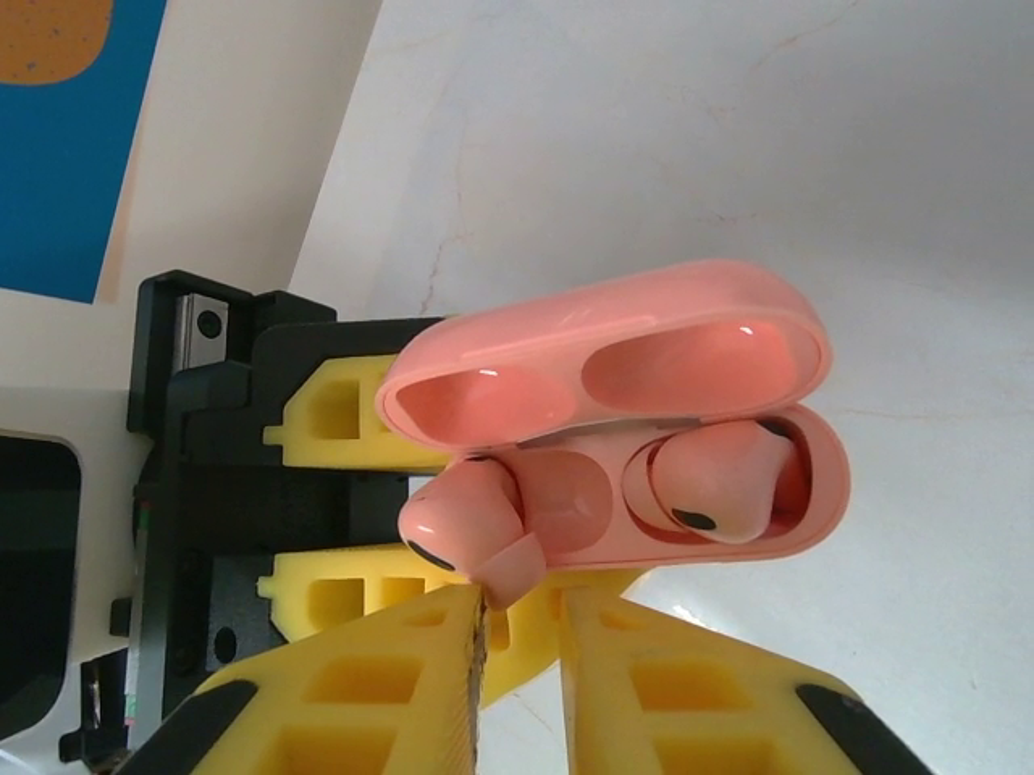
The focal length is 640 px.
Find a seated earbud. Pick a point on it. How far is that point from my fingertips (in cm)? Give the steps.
Where the fingertips would meet: pixel (522, 614), depth ~ 9.4 cm
Seated earbud: pixel (721, 486), depth ~ 8.3 cm
Ahead = object depth - fingertip depth = 8.3 - 9.4 = -1.1 cm
Right of the fingertips ~ 2.6 cm
Down from the fingertips ~ -2.1 cm
Total distance = sqrt(ahead**2 + right**2 + down**2) = sqrt((-1.1)**2 + 2.6**2 + (-2.1)**2) = 3.5 cm
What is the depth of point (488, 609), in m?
0.09
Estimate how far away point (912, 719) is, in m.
0.20
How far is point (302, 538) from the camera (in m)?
0.13
